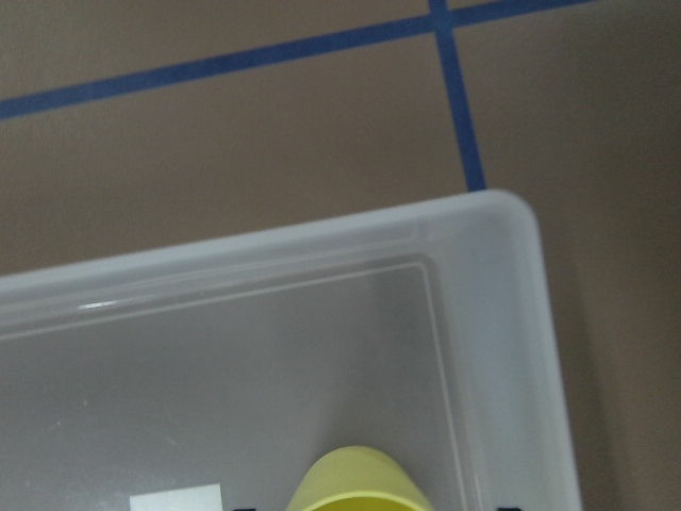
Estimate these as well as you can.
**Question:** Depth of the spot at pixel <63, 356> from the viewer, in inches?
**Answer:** Estimated at 9.7 in.

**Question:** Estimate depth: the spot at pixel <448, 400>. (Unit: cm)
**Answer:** It's roughly 25.1 cm from the lens.

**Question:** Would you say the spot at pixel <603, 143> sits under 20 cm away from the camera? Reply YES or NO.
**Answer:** NO

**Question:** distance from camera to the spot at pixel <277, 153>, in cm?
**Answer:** Around 25.6 cm.

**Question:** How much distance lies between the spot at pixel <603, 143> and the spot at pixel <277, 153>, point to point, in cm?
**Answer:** Estimated: 17.2 cm.

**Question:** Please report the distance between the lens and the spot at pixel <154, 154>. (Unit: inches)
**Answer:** Roughly 10.0 in from the viewpoint.

